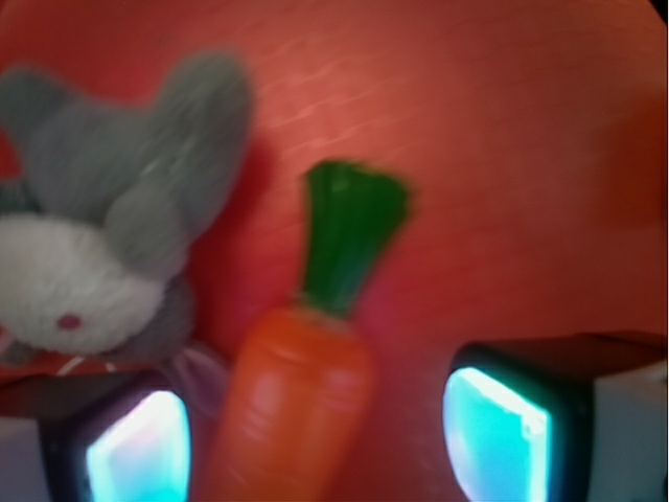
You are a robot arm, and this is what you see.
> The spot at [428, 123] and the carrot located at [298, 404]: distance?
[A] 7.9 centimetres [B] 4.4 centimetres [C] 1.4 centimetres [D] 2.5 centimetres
[A] 7.9 centimetres
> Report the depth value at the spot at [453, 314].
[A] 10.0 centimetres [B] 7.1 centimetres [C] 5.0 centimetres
[A] 10.0 centimetres
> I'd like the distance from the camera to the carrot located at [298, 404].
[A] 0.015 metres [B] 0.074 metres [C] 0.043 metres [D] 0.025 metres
[B] 0.074 metres
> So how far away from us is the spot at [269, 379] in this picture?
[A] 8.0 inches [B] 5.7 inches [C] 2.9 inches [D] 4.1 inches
[C] 2.9 inches
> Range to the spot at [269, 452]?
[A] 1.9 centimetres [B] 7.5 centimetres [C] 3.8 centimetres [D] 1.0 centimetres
[B] 7.5 centimetres
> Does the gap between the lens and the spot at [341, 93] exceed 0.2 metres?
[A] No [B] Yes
[A] No
